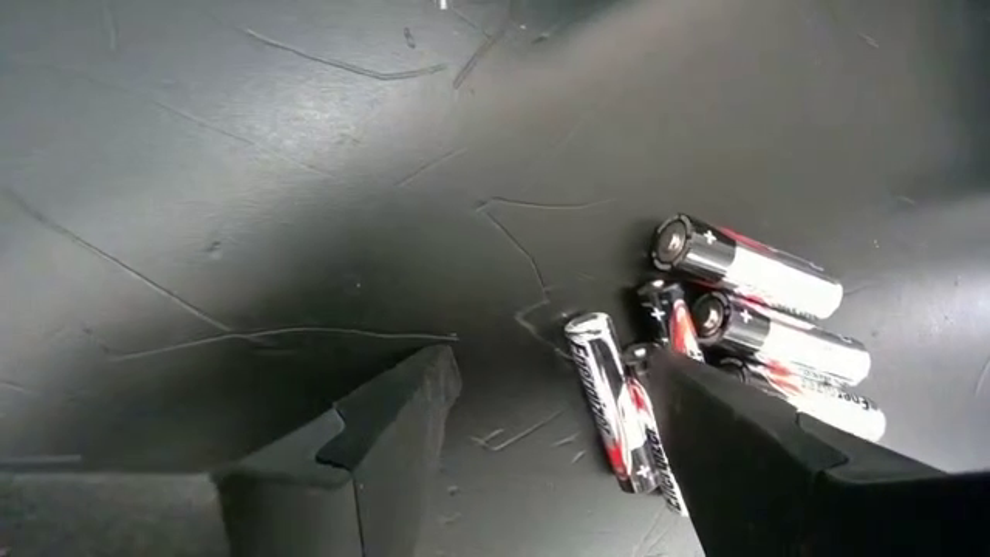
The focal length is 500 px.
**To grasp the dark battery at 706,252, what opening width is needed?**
Approximately 1.2 centimeters.

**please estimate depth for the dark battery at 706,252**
I'd say 10.6 centimeters.

